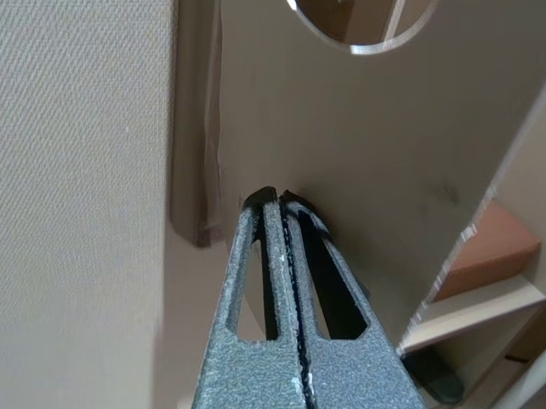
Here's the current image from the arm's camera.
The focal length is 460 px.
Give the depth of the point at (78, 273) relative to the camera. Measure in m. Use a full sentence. The depth of the point at (78, 273) is 0.201 m.
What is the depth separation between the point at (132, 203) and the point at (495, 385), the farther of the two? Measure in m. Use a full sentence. The point at (495, 385) is farther from the camera than the point at (132, 203) by 0.994 m.
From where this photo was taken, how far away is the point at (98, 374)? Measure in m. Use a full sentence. From where the picture was taken, the point at (98, 374) is about 0.253 m away.
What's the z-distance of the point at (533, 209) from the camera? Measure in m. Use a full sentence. Seen from the camera, the point at (533, 209) lies at a depth of 0.858 m.
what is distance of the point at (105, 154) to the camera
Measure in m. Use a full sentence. The distance between the camera and the point at (105, 154) comes out to 0.173 m.
